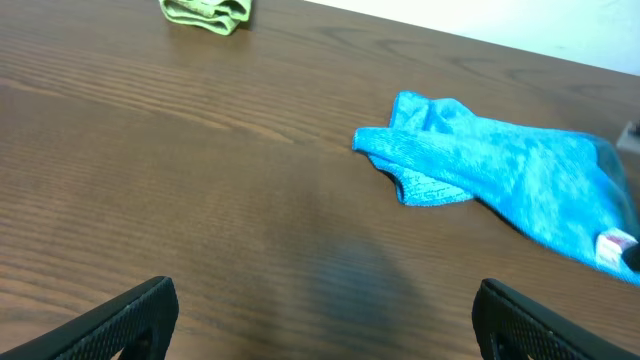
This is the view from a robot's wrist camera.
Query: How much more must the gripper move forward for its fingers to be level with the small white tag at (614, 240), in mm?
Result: Approximately 162 millimetres.
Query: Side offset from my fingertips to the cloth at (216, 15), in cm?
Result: 13.5 centimetres to the left.
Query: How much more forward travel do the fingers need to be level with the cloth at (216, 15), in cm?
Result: Approximately 38.7 centimetres.
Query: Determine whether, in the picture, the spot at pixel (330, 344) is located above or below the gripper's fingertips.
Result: Below.
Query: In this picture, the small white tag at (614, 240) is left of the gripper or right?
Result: Right.
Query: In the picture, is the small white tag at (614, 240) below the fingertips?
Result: No.
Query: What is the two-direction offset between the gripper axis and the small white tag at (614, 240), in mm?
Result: 258 millimetres to the right and 100 millimetres down.
